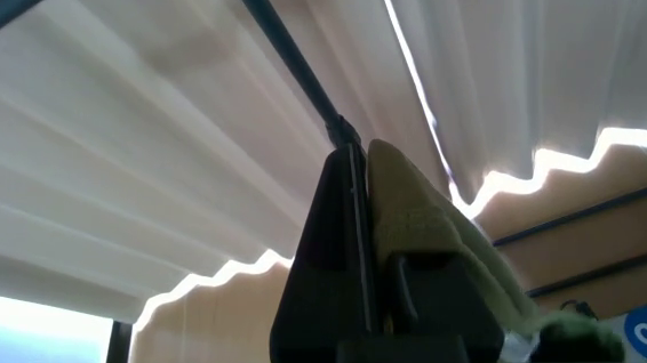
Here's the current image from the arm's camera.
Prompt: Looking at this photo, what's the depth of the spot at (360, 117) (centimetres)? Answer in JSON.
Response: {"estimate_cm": 86.3}

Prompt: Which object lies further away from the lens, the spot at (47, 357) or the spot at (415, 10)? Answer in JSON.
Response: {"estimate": "spot at (47, 357)"}

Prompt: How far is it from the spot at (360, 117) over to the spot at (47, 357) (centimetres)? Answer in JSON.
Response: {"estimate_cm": 128.4}

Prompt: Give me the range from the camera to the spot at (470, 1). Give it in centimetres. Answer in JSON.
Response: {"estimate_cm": 63.4}

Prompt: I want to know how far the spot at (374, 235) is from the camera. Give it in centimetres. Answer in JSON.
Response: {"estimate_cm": 9.5}

